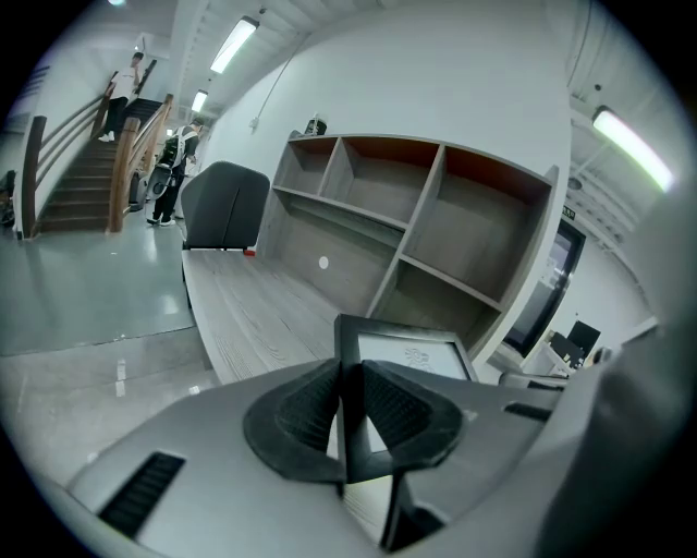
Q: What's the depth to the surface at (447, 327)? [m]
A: Around 0.422 m.
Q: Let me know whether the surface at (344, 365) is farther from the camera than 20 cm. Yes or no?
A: No
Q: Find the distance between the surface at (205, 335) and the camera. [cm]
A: 27.5 cm or so.
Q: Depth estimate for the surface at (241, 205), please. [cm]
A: 67.4 cm.
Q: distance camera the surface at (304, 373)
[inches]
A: It's about 3.3 in away.
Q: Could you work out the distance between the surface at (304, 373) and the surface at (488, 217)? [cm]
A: My estimate is 51.5 cm.
